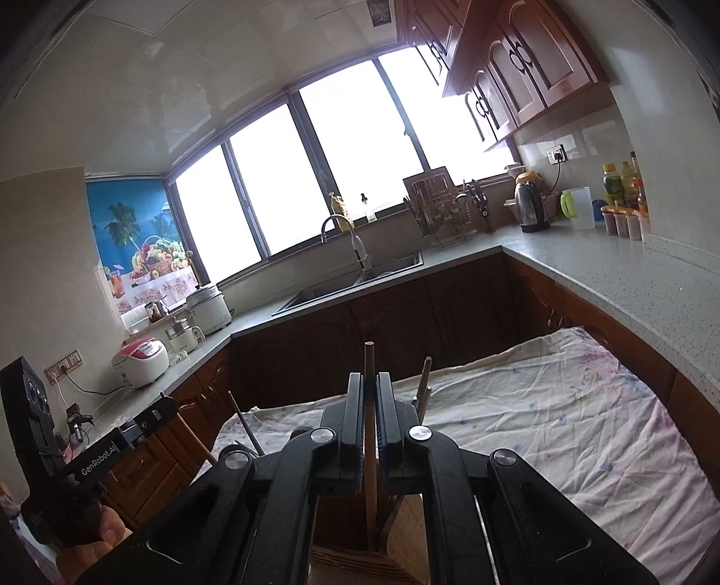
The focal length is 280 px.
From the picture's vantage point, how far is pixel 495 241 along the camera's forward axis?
1121mm

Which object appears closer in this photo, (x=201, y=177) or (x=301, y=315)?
(x=301, y=315)

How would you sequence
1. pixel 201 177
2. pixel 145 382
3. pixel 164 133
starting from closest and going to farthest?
pixel 145 382 → pixel 164 133 → pixel 201 177

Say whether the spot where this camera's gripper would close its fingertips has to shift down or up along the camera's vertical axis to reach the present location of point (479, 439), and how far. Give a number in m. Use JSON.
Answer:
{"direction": "down", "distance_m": 0.139}

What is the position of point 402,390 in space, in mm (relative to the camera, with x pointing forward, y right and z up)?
(475, 65, -146)

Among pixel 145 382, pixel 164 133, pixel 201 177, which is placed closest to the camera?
pixel 145 382

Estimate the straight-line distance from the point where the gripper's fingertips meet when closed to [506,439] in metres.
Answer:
0.28

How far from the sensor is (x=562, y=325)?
62.2cm

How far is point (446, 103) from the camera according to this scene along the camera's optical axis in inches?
56.79

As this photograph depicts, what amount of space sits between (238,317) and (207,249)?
0.77 metres

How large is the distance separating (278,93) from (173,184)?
1.24 m

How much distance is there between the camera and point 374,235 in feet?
5.40

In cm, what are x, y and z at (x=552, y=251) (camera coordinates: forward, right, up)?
(72.3, 59.4, 18.3)

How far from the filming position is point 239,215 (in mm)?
1943

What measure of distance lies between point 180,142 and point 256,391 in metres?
2.00

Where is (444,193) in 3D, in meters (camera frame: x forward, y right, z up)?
(1.356, 0.424, 0.620)

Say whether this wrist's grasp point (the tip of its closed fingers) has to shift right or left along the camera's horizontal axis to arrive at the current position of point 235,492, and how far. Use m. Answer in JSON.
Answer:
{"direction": "left", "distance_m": 0.033}

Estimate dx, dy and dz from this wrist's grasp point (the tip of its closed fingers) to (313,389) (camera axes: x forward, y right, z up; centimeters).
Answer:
(130.1, -28.3, -39.7)

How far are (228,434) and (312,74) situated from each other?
2.20 metres

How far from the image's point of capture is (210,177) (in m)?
1.86

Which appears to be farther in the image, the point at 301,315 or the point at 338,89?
the point at 338,89

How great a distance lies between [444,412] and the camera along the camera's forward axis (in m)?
0.40

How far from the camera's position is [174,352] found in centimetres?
130.6

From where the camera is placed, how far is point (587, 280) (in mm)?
468

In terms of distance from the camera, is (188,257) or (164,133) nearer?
(164,133)

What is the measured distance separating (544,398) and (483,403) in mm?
98

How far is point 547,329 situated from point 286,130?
6.692ft
